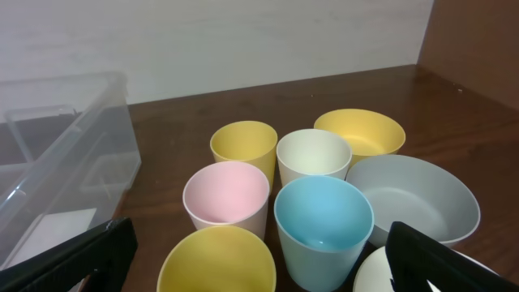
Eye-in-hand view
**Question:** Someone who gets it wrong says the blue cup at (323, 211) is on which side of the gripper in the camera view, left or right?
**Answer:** left

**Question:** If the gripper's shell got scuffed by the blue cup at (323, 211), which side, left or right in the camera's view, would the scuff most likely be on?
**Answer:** right

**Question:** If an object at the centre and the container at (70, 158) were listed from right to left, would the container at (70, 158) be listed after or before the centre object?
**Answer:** after

